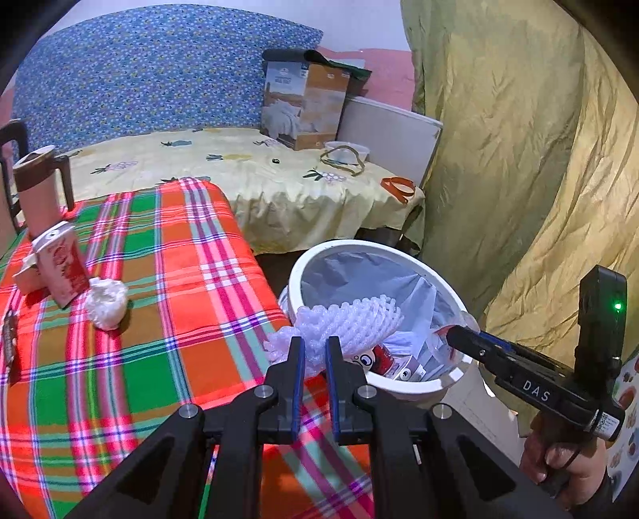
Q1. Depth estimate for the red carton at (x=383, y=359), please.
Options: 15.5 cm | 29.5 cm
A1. 29.5 cm

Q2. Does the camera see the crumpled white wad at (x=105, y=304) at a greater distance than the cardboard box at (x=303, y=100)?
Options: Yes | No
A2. No

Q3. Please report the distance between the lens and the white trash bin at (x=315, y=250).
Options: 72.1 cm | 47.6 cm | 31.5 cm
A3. 31.5 cm

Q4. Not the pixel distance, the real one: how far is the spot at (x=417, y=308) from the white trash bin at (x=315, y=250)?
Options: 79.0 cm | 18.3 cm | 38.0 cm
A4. 18.3 cm

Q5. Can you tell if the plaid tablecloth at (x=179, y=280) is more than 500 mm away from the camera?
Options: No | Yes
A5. No

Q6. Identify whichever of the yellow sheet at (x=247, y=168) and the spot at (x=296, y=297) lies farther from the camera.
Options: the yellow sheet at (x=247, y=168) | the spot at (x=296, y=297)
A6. the yellow sheet at (x=247, y=168)

